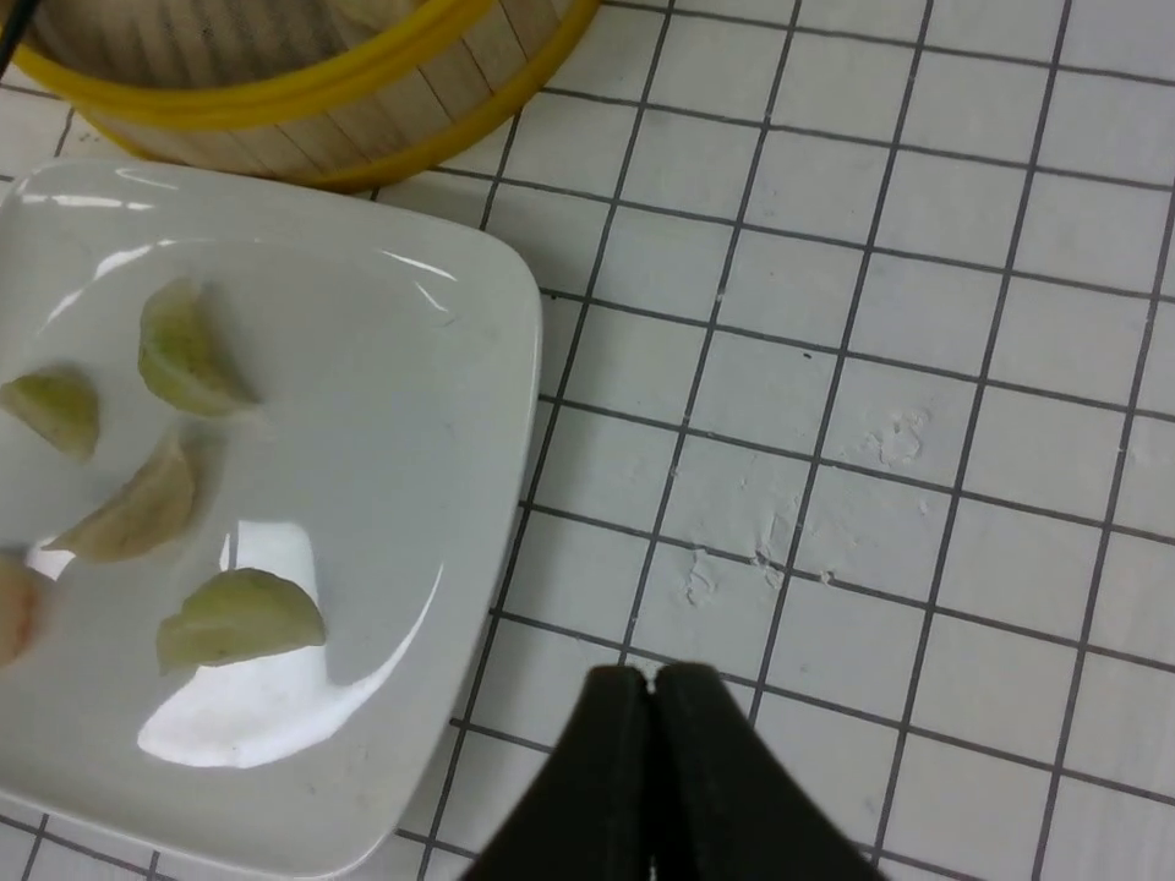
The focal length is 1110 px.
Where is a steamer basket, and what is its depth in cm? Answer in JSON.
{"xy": [339, 124], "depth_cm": 38.7}
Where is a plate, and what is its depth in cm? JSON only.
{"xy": [247, 762], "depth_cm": 39.2}
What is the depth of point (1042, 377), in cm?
37.2
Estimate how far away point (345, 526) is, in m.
0.402
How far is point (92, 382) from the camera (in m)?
0.432
